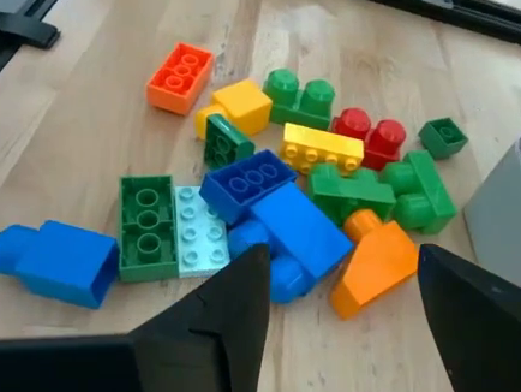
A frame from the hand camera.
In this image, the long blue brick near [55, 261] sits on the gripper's left.
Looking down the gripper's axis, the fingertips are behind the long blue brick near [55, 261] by 0.077 metres.
